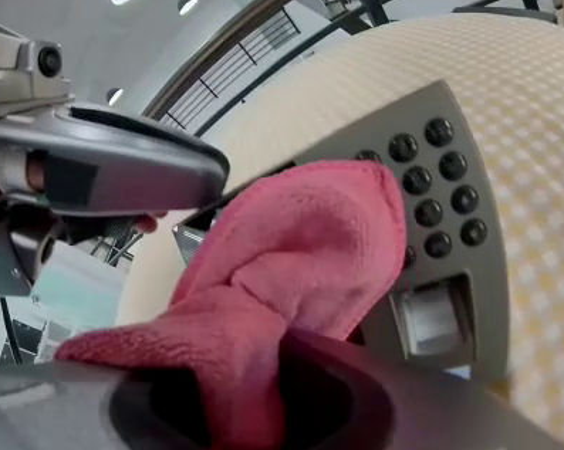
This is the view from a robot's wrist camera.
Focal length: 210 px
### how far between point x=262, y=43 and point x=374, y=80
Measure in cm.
~702.7 centimeters

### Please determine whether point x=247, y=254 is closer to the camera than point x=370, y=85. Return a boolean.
true

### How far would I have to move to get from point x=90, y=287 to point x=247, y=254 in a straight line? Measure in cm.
~178.7 centimeters

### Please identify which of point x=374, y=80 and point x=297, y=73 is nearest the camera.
point x=374, y=80

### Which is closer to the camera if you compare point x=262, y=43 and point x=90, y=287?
point x=90, y=287

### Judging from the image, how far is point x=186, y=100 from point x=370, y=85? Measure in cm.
~717.3 centimeters

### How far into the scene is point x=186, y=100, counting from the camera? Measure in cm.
~566.7 centimeters

